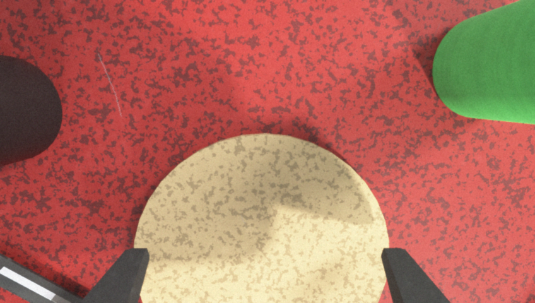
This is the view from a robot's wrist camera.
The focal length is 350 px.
**Question:** Looking at the image, how far left or right of the fingertips is the coaster at (262, 227) in centimeters?
**Answer:** 0.1 cm left

**Question:** Pixel (514, 259) is on the left or the right of the end effector?
**Answer:** right

**Question:** How far ahead along the tool axis is pixel (190, 31) from the TCP in centimeters?
**Answer:** around 4.6 cm

**Question:** Determine how far the end effector tips are from pixel (15, 150). [centimeters]
**Answer:** around 8.0 cm

**Question:** How far ahead, along the approach direction, is the coaster at (262, 227) from the gripper fingers in centimeters?
**Answer:** around 1.0 cm

